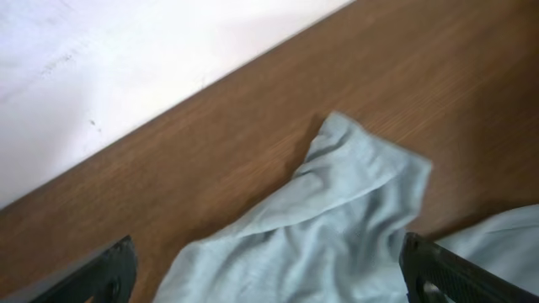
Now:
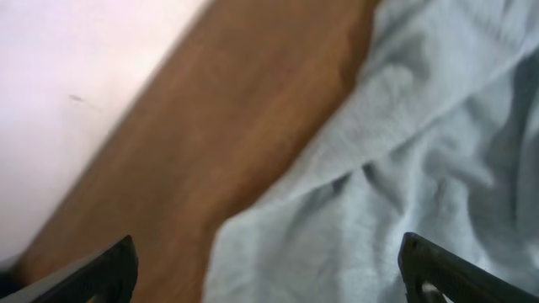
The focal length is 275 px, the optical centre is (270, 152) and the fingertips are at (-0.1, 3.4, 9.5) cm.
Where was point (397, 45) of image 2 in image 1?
[318, 165]
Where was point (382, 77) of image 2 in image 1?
[307, 179]
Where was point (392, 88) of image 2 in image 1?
[311, 187]
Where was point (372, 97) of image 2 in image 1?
[300, 188]
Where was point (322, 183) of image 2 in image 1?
[259, 232]
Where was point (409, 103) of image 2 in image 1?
[316, 199]
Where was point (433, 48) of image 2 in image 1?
[334, 173]
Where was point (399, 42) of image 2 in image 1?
[319, 164]
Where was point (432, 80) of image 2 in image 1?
[331, 189]
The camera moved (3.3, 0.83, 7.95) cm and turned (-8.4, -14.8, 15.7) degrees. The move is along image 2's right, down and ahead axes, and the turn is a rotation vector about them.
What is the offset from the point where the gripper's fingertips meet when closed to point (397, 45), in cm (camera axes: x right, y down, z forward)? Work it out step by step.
Same point in image 1: (318, 165)
Lens distortion: small
Without the rotation = (318, 165) rotated by (8.4, 14.8, -15.7) degrees = (393, 99)
Parallax in y = 99 − 45 = 54 px
Pixels from centre = 99 − 152 = -53 px
Depth = (focal length × move down − pixels from centre × move ahead) ÷ parallax = (275 × 0.83 − (-53) × 7.95) ÷ 54 = (228.25 − (-421.35)) ÷ 54 = 649.6 ÷ 54 = 12.0 cm
Right of the camera = (x − centre x) × depth ÷ focal length = (397 − 270) × 12.0 ÷ 275 = 5.5 cm
Down from the camera = (y − centre y) × depth ÷ focal length = (45 − 152) × 12.0 ÷ 275 = -4.7 cm
From the fingertips = (right, down, depth) − fingertips = (5.5, -4.7, 12.0) − (-0.1, 3.4, 9.5) = (5.6, -8.1, 2.5) cm
Between the fingers? no
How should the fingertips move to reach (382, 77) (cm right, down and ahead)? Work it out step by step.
Same point in image 1: (307, 179)
Lens distortion: small
Without the rotation = (307, 179) rotated by (8.4, 14.8, -15.7) degrees = (384, 117)
Parallax in y = 117 − 77 = 40 px
Pixels from centre = 117 − 152 = -35 px
Depth = (focal length × move down − pixels from centre × move ahead) ÷ parallax = (275 × 0.83 − (-35) × 7.95) ÷ 40 = (228.25 − (-278.25)) ÷ 40 = 506.5 ÷ 40 = 12.7 cm
Right of the camera = (x − centre x) × depth ÷ focal length = (382 − 270) × 12.7 ÷ 275 = 5.2 cm
Down from the camera = (y − centre y) × depth ÷ focal length = (77 − 152) × 12.7 ÷ 275 = -3.5 cm
From the fingertips = (right, down, depth) − fingertips = (5.2, -3.5, 12.7) − (-0.1, 3.4, 9.5) = (5.3, -6.9, 3.2) cm
Between the fingers? no
